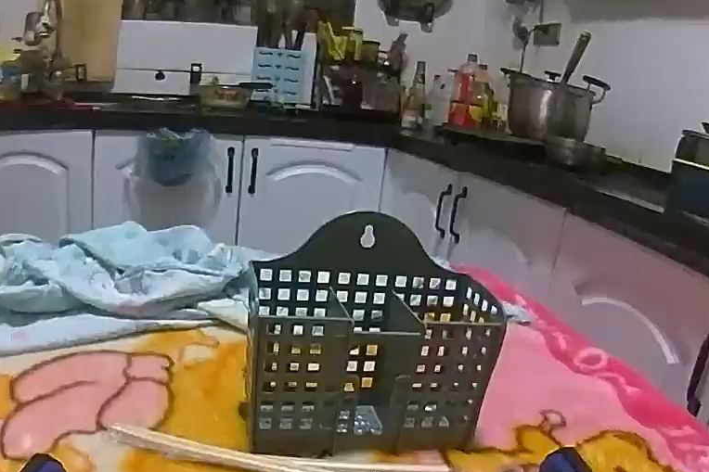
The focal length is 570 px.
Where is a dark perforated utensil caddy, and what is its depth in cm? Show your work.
Pixel: (375, 348)
Edge pixels: (376, 213), (376, 449)
Size in pixels = 449 - 213 = 236 px
Real size ≈ 17.3 cm
Depth = focal length × real size / size in pixels = 570 × 17.3 / 236 = 41.8 cm
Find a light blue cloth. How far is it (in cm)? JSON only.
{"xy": [24, 293], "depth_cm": 52.9}
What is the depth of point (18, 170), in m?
1.40
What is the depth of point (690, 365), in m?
0.58
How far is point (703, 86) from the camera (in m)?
1.03
